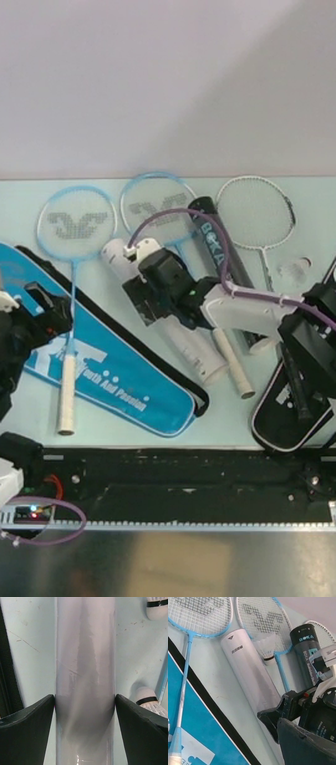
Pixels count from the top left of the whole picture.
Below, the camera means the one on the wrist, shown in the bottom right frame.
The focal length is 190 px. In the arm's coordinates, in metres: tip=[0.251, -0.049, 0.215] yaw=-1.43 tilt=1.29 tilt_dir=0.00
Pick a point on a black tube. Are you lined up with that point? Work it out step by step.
Black tube: pixel (305, 647)
Going straight down, the gripper lands at: (177, 750)
Gap right in the picture ≈ 0.307 m
Gap up in the picture ≈ 0.275 m
Picture right, in the arm's axes = (cos(yaw), sin(yaw)) = (cos(-1.43), sin(-1.43)) = (0.140, -0.990)
Picture up, in the arm's axes = (-sin(yaw), cos(yaw)) = (0.990, 0.140)
Move = gap right · picture right + gap up · picture up = 0.307 · (0.140, -0.990) + 0.275 · (0.990, 0.140) = (0.315, -0.265) m
Goal = tip + move = (0.251, -0.049) + (0.315, -0.265) = (0.566, -0.314) m
Length of the move = √(0.315² + (-0.265)²) = 0.412 m
Lined up (within 0.02 m)? 0.412 ≥ 0.02, so no
